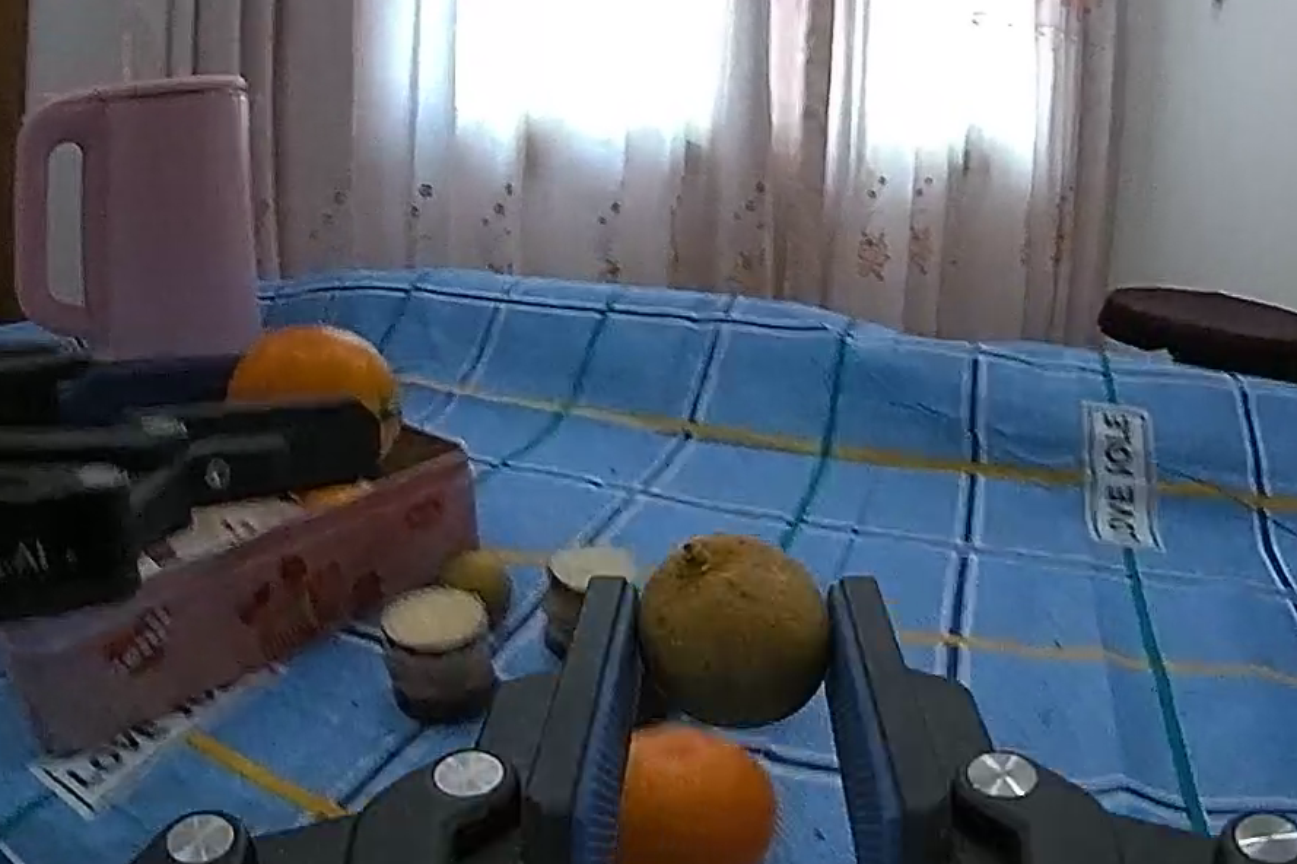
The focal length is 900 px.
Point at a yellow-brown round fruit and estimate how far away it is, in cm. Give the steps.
Location: (733, 621)
Edge pixels: (733, 534), (733, 726)
Size in pixels = 726 − 534 = 192 px
True size ≈ 2.5 cm
Depth = focal length × true size / size in pixels = 900 × 2.5 / 192 = 11.7 cm
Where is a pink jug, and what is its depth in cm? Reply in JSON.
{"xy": [167, 146], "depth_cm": 50.1}
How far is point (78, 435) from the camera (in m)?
0.118
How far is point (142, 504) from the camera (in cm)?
11.2
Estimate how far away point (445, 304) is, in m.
0.598
